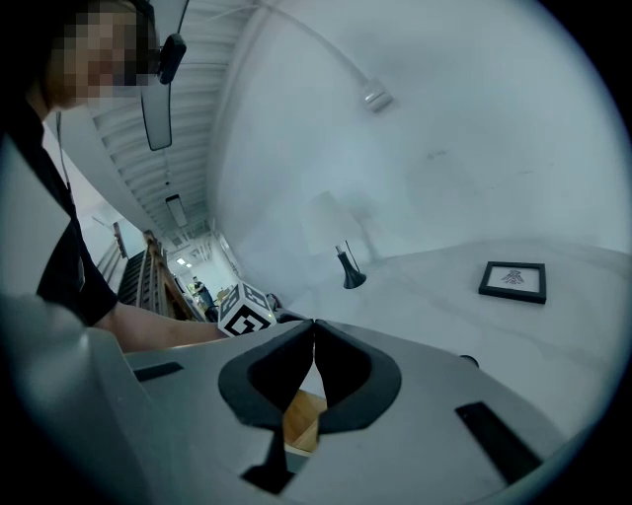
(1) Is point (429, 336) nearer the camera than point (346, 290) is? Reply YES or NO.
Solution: YES.
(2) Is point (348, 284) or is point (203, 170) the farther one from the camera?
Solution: Point (203, 170).
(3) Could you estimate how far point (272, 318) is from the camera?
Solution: 205mm.
